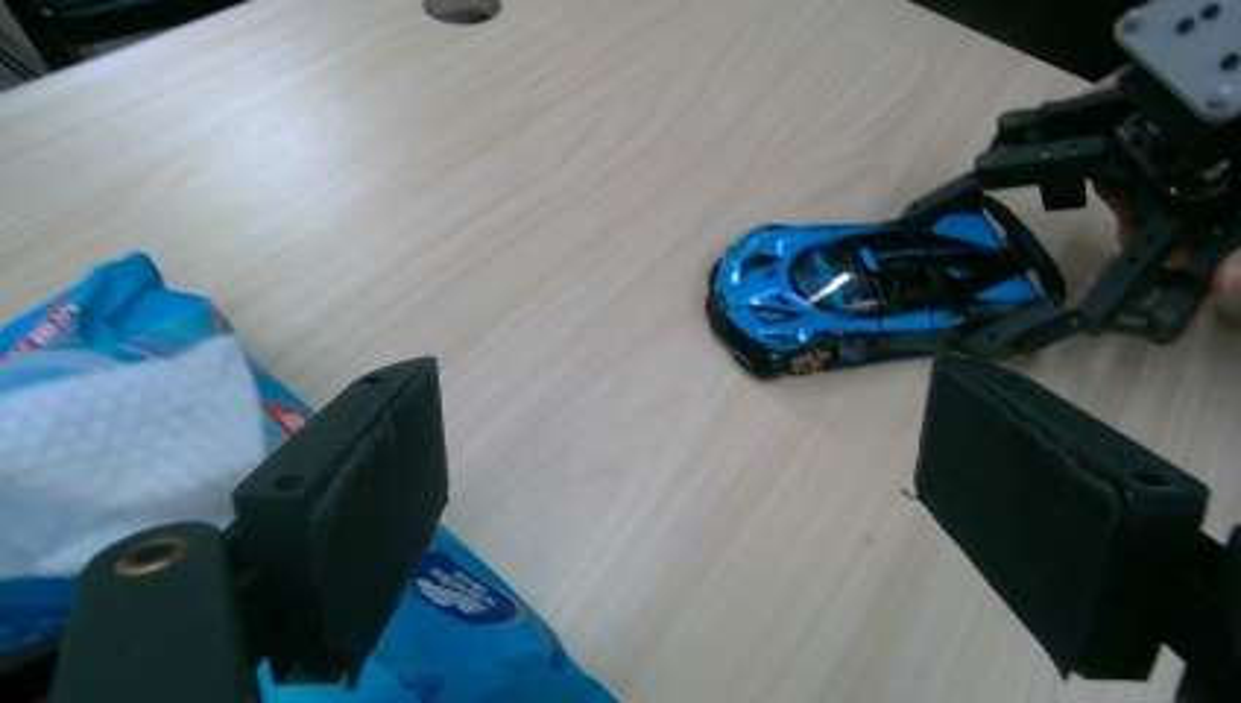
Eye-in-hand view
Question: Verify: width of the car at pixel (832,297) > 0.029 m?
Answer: Yep.

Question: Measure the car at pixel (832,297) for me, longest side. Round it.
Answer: Approximately 0.16 m.

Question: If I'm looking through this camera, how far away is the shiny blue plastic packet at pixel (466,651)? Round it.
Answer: It's 0.15 m away.

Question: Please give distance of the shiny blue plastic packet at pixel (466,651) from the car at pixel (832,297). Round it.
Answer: roughly 0.19 m

